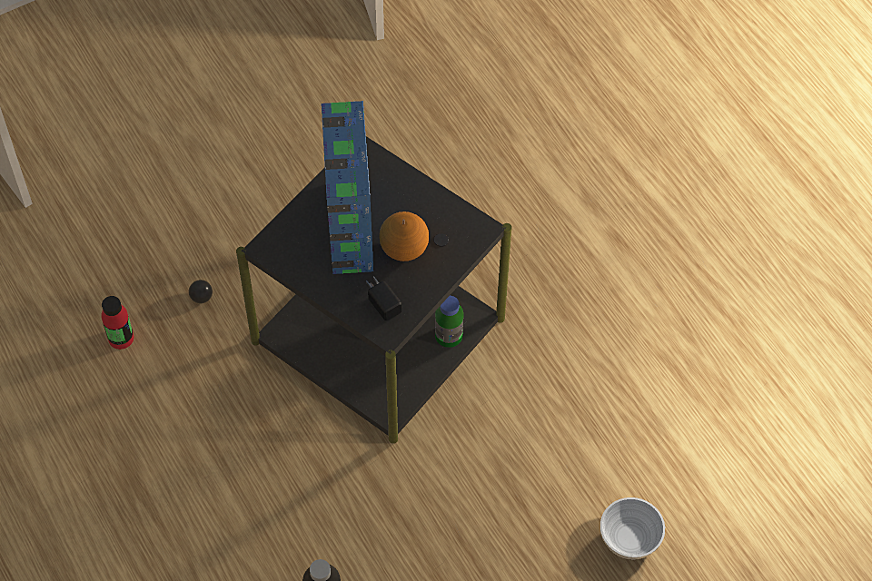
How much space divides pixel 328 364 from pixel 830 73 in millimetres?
1083

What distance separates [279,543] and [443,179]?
0.731 m

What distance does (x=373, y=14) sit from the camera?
3231mm

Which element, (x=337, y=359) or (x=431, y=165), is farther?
(x=431, y=165)

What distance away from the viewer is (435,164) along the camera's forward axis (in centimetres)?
312.7

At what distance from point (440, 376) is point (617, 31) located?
803 millimetres

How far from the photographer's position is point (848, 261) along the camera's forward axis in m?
3.027

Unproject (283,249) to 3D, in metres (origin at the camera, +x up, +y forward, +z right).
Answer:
(0.063, 2.704, -0.231)

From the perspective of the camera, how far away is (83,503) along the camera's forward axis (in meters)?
2.787

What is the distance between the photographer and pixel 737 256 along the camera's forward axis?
3031 mm

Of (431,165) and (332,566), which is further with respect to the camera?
(431,165)

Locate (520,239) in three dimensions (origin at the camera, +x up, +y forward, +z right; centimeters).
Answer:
(8.8, 304.7, 14.4)

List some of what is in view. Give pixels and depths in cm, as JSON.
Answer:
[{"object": "box", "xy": [347, 187], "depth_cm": 251.5}]

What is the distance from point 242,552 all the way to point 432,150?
2.679ft

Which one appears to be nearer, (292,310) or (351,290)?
(351,290)

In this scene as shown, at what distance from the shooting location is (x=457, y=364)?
2908 mm

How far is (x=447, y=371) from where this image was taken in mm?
2893

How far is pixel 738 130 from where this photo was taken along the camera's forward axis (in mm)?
3170
